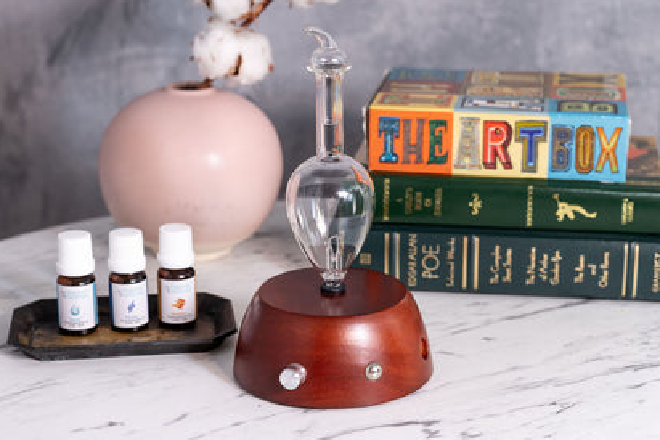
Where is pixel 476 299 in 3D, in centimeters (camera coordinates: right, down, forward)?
(15, 8, 108)

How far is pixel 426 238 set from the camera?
42.9 inches

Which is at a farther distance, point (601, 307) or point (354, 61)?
point (354, 61)

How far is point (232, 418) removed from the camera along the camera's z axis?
841 mm

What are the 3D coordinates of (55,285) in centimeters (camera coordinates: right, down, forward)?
(-30, 7, 115)

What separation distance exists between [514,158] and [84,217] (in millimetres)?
746

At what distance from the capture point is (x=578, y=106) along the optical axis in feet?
3.58

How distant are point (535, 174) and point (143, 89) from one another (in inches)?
25.0

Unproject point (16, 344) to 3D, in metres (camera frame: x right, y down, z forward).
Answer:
(-0.29, 0.11, 0.96)

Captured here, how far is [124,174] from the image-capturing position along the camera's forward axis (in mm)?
1154

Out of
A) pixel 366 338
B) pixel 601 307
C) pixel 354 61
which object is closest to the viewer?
pixel 366 338

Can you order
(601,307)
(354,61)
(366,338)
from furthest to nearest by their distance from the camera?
(354,61)
(601,307)
(366,338)

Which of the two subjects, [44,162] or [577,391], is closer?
[577,391]

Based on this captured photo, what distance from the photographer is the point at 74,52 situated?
4.86 feet

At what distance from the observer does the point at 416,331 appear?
2.92 feet

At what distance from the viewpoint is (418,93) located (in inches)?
45.0

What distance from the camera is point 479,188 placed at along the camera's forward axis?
1.08 meters

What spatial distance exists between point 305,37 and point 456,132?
40 cm

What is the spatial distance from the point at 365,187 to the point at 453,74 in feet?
1.24

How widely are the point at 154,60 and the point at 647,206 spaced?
73 cm

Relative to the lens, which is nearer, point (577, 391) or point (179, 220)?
point (577, 391)

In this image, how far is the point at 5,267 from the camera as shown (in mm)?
1196

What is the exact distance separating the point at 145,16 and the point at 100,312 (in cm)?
56
